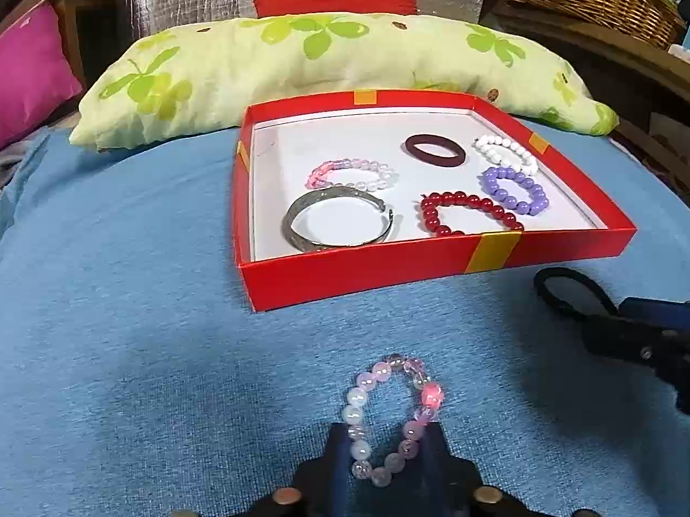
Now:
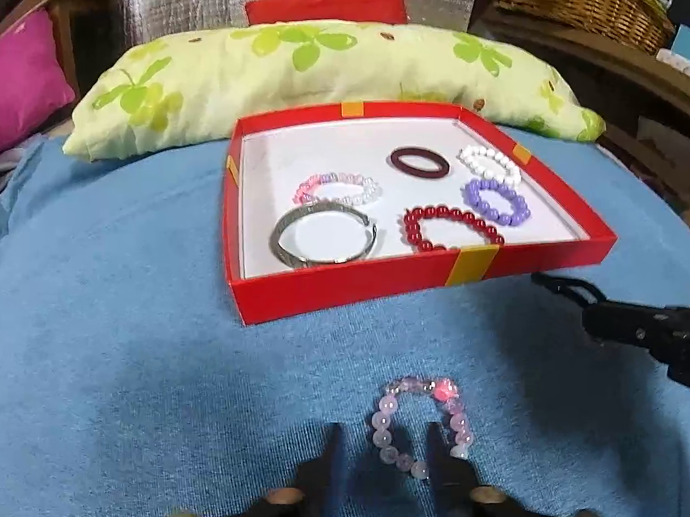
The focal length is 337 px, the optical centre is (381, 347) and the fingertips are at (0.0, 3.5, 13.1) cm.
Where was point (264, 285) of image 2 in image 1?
[275, 268]
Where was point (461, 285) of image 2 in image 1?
[482, 271]
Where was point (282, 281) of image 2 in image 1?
[294, 264]
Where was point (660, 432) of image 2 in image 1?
[674, 431]
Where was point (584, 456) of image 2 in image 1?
[608, 453]
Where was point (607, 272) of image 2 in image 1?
[625, 265]
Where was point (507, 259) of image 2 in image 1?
[527, 247]
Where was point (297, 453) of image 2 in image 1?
[310, 447]
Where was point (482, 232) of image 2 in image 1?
[501, 220]
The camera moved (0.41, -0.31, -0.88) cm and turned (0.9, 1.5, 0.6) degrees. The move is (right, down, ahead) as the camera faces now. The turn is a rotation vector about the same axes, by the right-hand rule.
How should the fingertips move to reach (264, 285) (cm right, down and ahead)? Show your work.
Match in image 1: (275, 268)
Lens distortion: small
Corrected for the turn = (275, 268) rotated by (-0.9, -1.5, -0.6) degrees = (265, 274)
Disparity in y = 274 − 285 = -11 px
Pixels from centre = 274 − 347 = -73 px
Depth = (focal length × move down − pixels from centre × move ahead) / disparity = (337 × (-0.31) − (-73) × (-0.88)) / (-11) = (-104.47 − 64.24) / (-11) = -168.71 / (-11) = 15.3 cm
Right of the camera ≈ -5.7 cm
Down from the camera ≈ -3.0 cm
From the fingertips = (right, down, depth) − fingertips = (-5.7, -3.0, 15.3) − (0.0, 3.5, 13.1) = (-5.7, -6.5, 2.2) cm
Between the fingers? no
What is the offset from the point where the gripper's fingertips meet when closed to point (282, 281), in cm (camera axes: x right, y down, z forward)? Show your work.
Match in image 1: (294, 264)
Lens distortion: small
Corrected for the turn = (294, 264) rotated by (-0.9, -1.5, -0.6) degrees = (284, 270)
Disparity in y = 270 − 281 = -11 px
Pixels from centre = 270 − 347 = -77 px
Depth = (focal length × move down − pixels from centre × move ahead) / disparity = (337 × (-0.31) − (-77) × (-0.88)) / (-11) = (-104.47 − 67.76) / (-11) = -172.23 / (-11) = 15.7 cm
Right of the camera ≈ -4.8 cm
Down from the camera ≈ -3.2 cm
From the fingertips = (right, down, depth) − fingertips = (-4.8, -3.2, 15.7) − (0.0, 3.5, 13.1) = (-4.8, -6.7, 2.6) cm
Between the fingers? no
